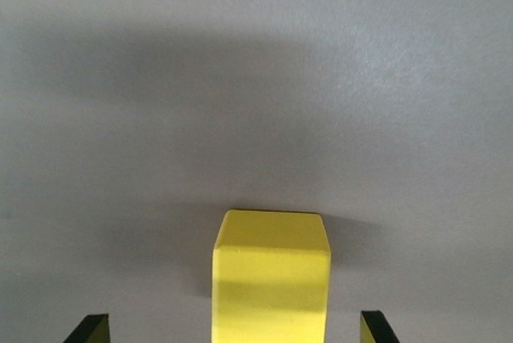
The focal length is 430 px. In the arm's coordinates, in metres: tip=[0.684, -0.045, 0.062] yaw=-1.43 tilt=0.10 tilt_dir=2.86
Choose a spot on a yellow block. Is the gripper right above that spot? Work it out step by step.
Yellow block: at (272, 254)
Where the gripper would land: (239, 295)
Error right in the image ~ 0.014 m
Error up in the image ~ 0.018 m
Image right, in the arm's axes = (cos(yaw), sin(yaw)) = (cos(-1.43), sin(-1.43)) = (0.140, -0.990)
Image up, in the arm's axes = (-sin(yaw), cos(yaw)) = (0.990, 0.140)
Move = error right * image right + error up * image up = 0.014 * (0.140, -0.990) + 0.018 * (0.990, 0.140) = (0.020, -0.011) m
Goal = tip + move = (0.684, -0.045) + (0.020, -0.011) = (0.704, -0.056) m
Length of the move = sqrt(0.020**2 + (-0.011)**2) = 0.023 m
Lined up (within 0.02 m)? 0.023 >= 0.02, so no
